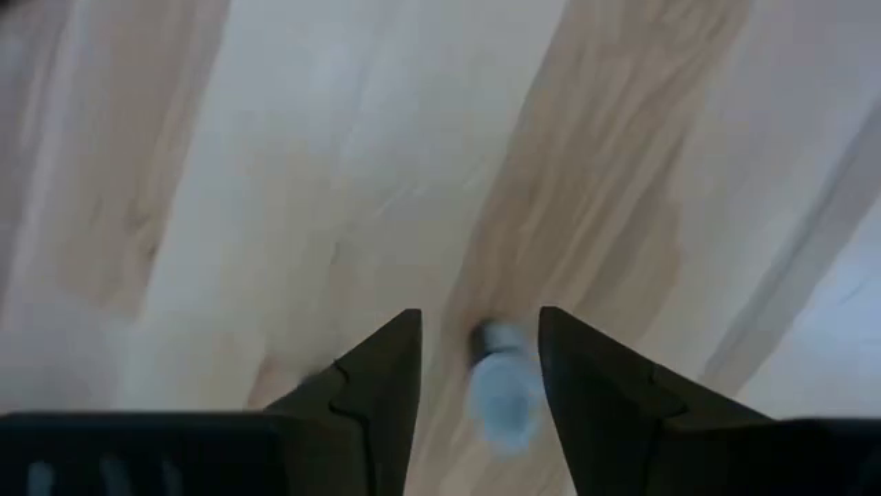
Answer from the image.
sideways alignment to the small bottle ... Right: 0.4 inches
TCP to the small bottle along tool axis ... 0.8 inches
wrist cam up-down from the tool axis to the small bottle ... Down: 1.4 inches
